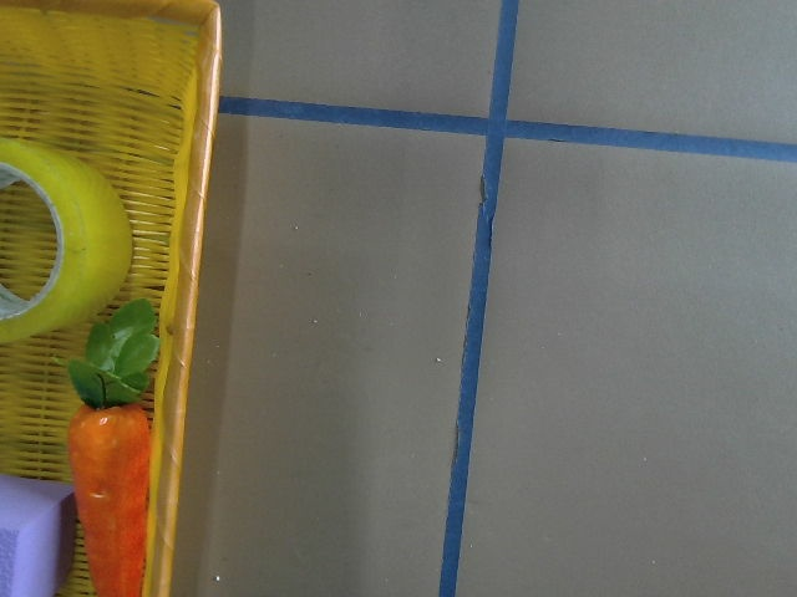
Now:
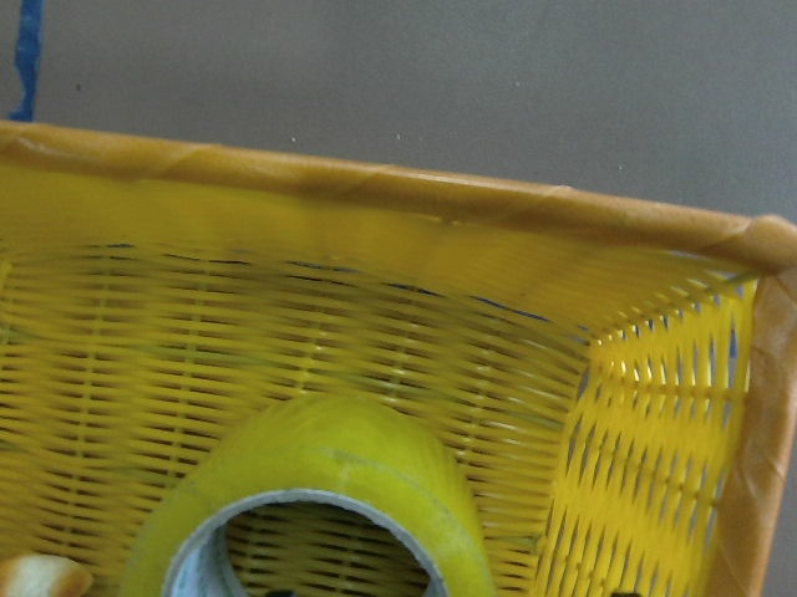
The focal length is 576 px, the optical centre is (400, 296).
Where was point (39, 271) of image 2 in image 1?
out of view
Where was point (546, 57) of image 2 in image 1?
out of view
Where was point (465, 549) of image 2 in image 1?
[66, 189]
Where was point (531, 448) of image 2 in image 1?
[159, 177]
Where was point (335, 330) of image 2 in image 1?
[39, 113]
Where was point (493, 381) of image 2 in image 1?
[134, 138]
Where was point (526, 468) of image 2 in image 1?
[158, 190]
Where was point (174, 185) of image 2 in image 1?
out of view
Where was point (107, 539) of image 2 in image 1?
out of view
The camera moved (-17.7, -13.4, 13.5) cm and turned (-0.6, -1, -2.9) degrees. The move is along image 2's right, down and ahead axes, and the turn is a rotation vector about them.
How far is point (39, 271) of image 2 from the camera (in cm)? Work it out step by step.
Same point in image 1: out of view, so can't triangulate
Depth ≈ 20.6 cm
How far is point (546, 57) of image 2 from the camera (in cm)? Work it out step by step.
Same point in image 1: out of view, so can't triangulate
Depth ≈ 20.4 cm
